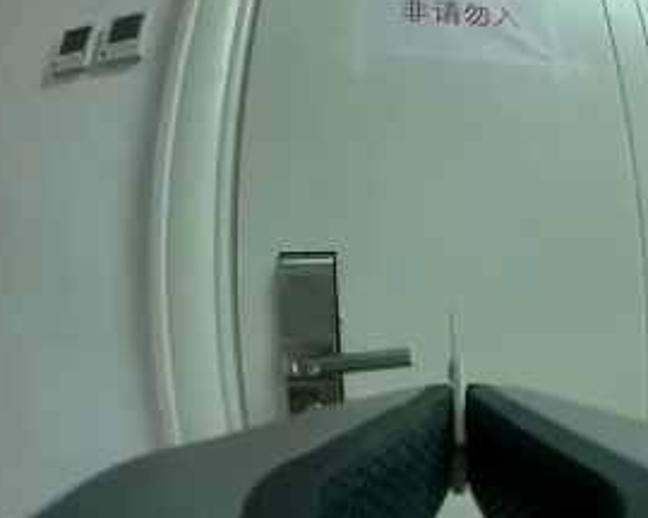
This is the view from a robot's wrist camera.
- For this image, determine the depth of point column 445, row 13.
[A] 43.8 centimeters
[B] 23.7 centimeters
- [A]
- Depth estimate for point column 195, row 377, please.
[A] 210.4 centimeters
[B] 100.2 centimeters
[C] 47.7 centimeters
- [C]
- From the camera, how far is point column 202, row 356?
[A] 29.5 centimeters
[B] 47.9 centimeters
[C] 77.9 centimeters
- [B]
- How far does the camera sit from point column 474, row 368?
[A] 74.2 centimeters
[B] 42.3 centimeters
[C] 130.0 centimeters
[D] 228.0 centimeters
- [B]
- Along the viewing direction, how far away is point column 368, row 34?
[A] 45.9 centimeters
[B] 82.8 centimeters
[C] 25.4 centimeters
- [A]
